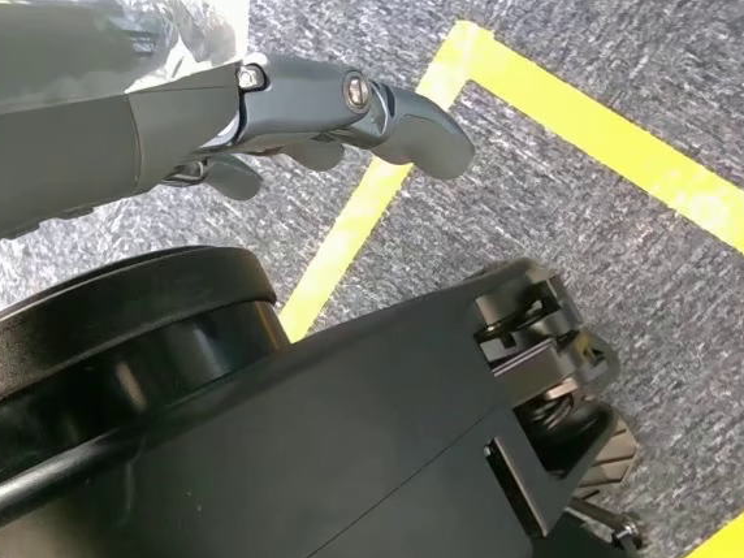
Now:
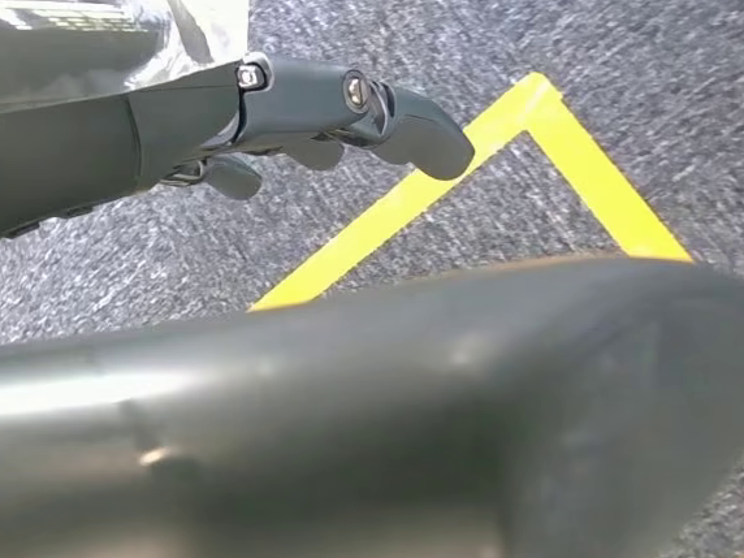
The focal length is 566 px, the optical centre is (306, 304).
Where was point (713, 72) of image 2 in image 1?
out of view
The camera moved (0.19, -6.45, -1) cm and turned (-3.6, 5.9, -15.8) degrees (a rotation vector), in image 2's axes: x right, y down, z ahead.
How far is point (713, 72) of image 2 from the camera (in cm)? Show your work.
Match in image 1: out of view, so can't triangulate
Depth: about 41.8 cm
